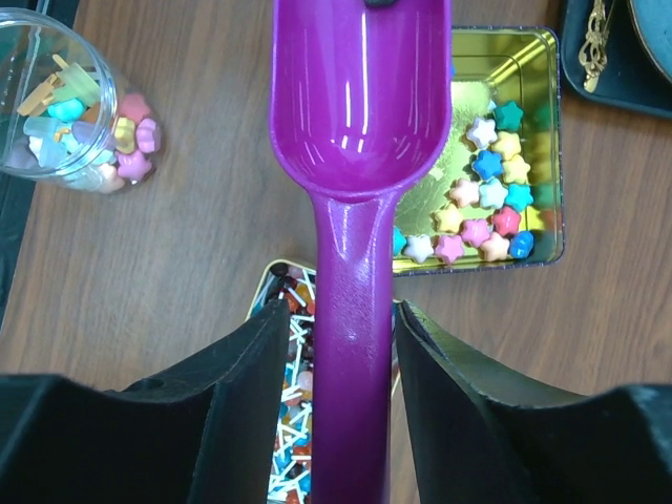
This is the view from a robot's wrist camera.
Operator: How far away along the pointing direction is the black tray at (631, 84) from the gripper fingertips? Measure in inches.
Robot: Still 10.3 inches.
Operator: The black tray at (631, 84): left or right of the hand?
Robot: My answer: right.
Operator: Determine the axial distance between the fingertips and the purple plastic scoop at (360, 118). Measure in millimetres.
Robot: Approximately 58 millimetres.
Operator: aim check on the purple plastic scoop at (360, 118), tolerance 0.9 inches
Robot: nope
